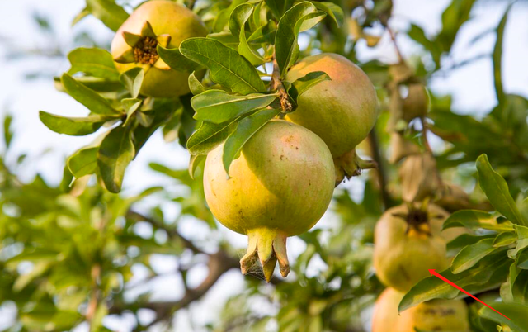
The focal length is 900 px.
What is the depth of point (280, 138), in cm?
50.5
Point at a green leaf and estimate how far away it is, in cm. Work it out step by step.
Position in the image: (459, 279)
Endpoints: (399, 303), (509, 263)
Size in the image = √((509 − 399)² + (303 − 263)²) = 117 px
True size ≈ 7.5 cm
Depth = focal length × true size / size in the image = 900 × 7.5 / 117 = 57.7 cm
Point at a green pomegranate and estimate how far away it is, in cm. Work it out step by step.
Position in the image: (271, 191)
Endpoints: (242, 270), (301, 126)
Size in the image = √((301 − 242)² + (270 − 126)²) = 156 px
True size ≈ 8.7 cm
Depth = focal length × true size / size in the image = 900 × 8.7 / 156 = 50.2 cm
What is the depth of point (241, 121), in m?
0.50
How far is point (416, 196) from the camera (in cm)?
75.8
